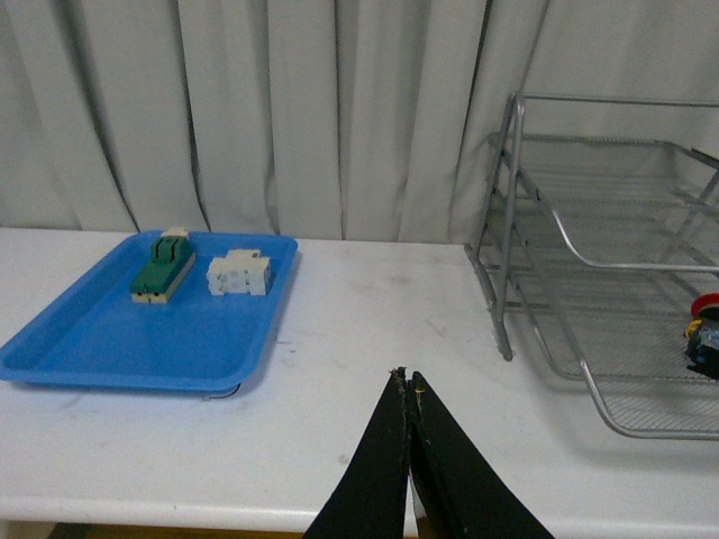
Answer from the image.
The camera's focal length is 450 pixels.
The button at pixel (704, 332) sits 0.35 meters from the camera.
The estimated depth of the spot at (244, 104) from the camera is 0.62 meters.
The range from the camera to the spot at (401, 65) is 0.59 meters.
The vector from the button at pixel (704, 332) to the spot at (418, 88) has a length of 0.44 meters.
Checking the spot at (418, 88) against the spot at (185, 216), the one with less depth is the spot at (418, 88).
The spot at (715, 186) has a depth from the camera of 0.57 meters.
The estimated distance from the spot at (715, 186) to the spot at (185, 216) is 0.76 meters.
